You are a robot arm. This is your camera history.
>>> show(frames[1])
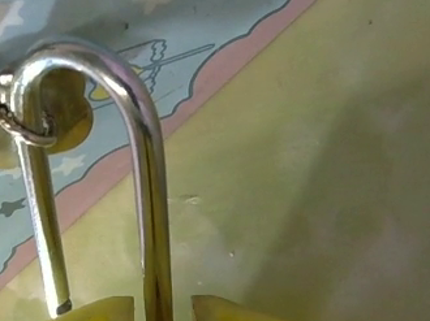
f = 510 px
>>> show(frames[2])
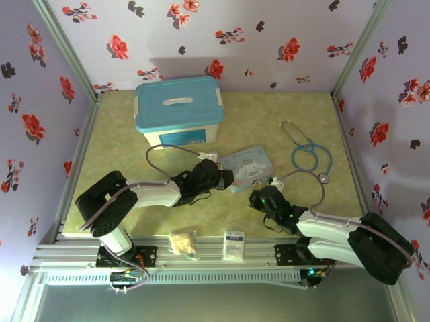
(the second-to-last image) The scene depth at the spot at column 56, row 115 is 81mm.
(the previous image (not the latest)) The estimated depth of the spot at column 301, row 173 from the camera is 98mm.
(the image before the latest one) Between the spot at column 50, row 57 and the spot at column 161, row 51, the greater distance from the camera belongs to the spot at column 161, row 51.
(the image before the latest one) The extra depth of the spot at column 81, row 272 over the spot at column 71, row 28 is 50mm.
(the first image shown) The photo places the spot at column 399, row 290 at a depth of 88mm.
